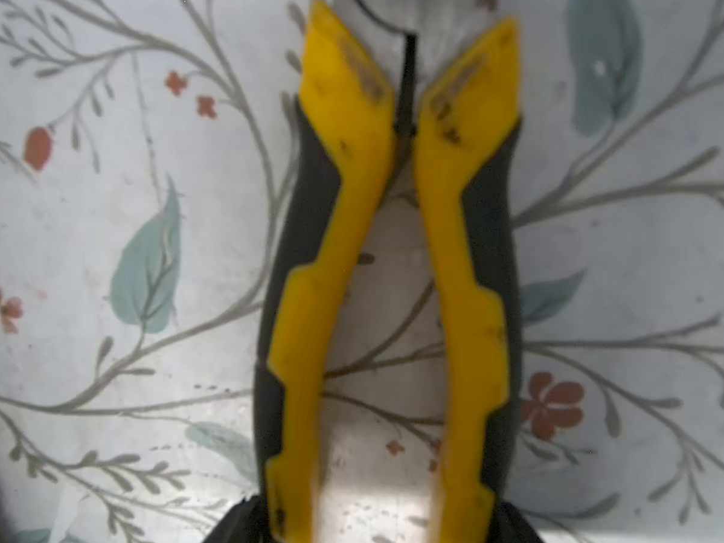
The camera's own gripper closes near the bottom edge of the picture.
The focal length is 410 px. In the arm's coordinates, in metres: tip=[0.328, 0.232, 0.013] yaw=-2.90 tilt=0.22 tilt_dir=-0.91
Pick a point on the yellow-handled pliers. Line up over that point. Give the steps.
Yellow-handled pliers: pixel (413, 56)
Spot straight below the gripper: (381, 508)
Gap right in the picture ≈ 0.005 m
Gap up in the picture ≈ 0.092 m
Picture right, in the arm's axes = (cos(yaw), sin(yaw)) = (cos(-2.90), sin(-2.90)) = (-0.971, -0.239)
Picture up, in the arm's axes = (-sin(yaw), cos(yaw)) = (0.239, -0.971)
Move = gap right * picture right + gap up * picture up = 0.005 * (-0.971, -0.239) + 0.092 * (0.239, -0.971) = (0.017, -0.091) m
Target = tip + move = (0.328, 0.232) + (0.017, -0.091) = (0.345, 0.141) m
Length of the move = sqrt(0.017^2 + (-0.091)^2) = 0.093 m
Lined up before the move (within 0.02 m)? 0.093 >= 0.02, so no
